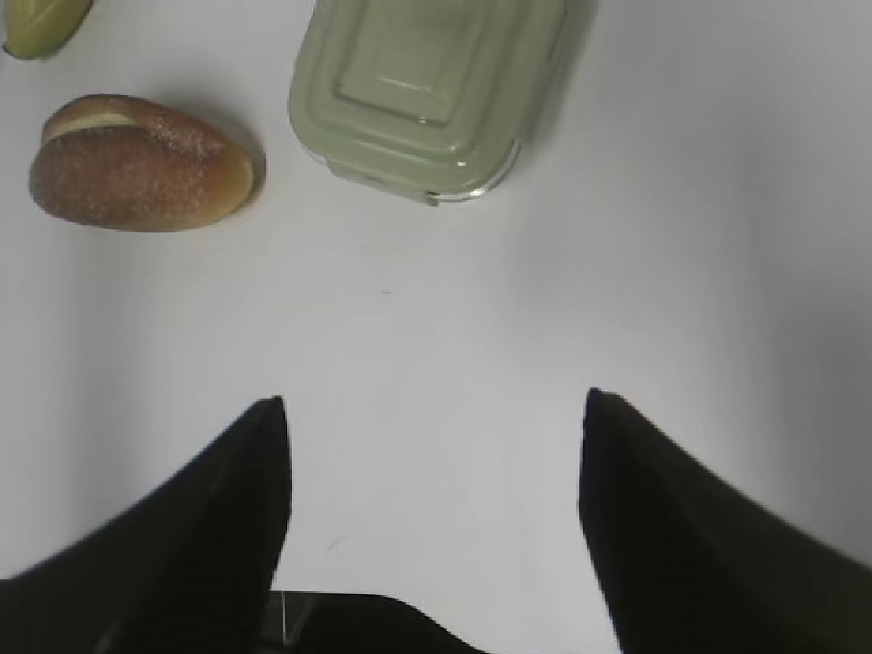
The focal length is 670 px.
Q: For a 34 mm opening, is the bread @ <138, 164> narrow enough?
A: no
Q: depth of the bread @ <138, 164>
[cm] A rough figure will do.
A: 30 cm
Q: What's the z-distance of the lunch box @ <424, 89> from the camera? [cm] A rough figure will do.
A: 26 cm
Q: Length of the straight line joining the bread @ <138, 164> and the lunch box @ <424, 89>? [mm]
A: 136 mm
